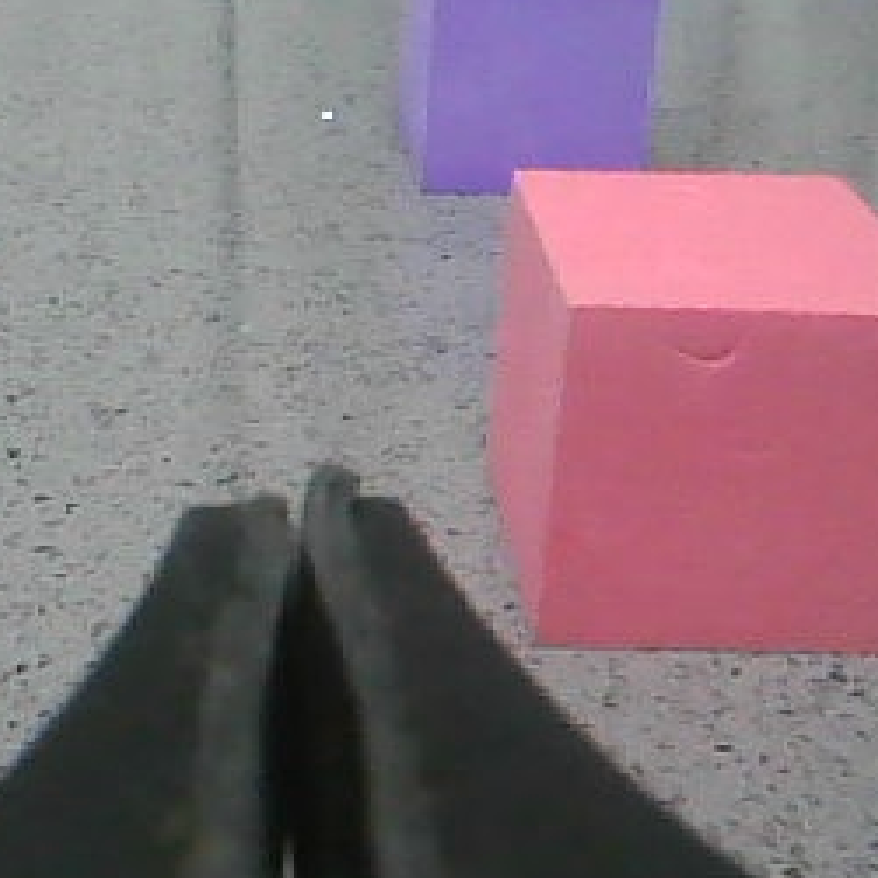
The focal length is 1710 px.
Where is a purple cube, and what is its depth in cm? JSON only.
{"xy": [533, 29], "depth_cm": 44.8}
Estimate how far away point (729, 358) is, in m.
0.254
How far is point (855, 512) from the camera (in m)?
0.263
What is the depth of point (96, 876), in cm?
7.2
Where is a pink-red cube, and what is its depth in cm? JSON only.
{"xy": [725, 348], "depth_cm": 25.3}
